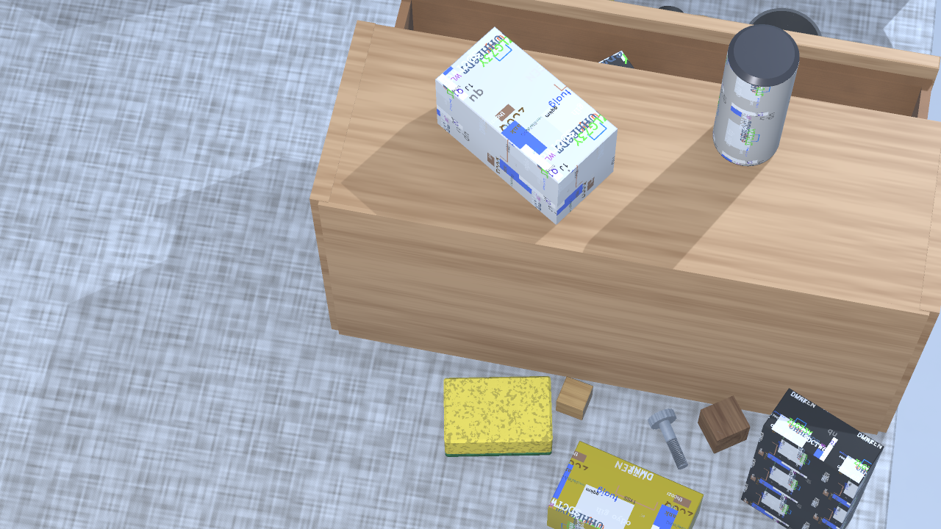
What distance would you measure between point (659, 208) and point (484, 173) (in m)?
0.139

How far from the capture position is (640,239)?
171.0 cm

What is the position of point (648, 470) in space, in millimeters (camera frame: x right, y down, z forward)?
(149, 172, 1846)

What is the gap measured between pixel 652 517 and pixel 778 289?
0.249m

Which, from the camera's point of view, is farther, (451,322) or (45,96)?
(45,96)

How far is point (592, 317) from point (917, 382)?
1.062 m

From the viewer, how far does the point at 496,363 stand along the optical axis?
194.2 cm

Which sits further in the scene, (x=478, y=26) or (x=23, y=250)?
(x=23, y=250)

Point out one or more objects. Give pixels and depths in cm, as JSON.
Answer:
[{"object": "can", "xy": [755, 94], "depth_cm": 163.0}, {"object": "cube", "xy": [723, 424], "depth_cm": 188.3}]

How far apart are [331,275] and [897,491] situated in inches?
43.43

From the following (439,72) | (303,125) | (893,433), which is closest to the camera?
(439,72)

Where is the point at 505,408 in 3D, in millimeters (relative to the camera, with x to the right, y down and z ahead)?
(30, 123, 1886)

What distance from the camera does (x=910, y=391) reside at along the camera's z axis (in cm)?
275.9

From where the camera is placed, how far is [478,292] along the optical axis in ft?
5.951

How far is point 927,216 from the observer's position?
171.6 centimetres

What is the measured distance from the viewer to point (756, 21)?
1.996 m

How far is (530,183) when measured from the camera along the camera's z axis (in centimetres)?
169.4

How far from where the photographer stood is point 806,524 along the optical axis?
1.838m
